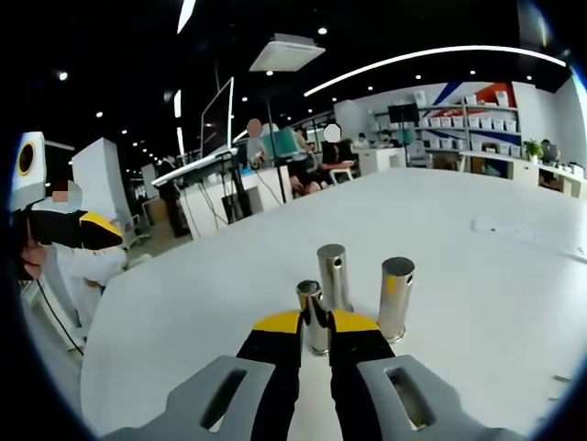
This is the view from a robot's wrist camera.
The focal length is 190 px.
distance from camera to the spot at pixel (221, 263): 271 millimetres.
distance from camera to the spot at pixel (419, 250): 213 millimetres.
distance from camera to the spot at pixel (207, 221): 1737 millimetres.
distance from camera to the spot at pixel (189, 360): 112 millimetres.
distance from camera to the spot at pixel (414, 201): 379 millimetres.
